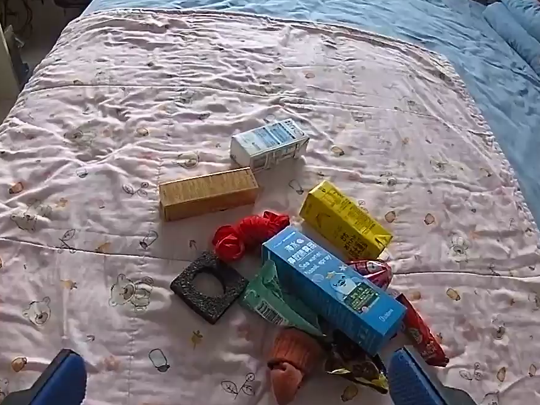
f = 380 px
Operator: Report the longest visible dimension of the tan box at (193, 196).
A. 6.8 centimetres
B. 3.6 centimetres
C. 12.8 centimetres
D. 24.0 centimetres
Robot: C.
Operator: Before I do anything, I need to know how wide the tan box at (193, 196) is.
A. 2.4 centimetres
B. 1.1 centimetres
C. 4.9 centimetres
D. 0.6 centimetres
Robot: C.
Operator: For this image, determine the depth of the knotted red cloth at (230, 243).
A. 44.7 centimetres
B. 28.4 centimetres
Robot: A.
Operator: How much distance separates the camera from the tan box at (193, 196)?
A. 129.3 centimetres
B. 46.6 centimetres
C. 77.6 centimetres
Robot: B.
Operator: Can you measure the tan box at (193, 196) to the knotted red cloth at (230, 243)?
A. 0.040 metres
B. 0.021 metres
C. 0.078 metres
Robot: C.
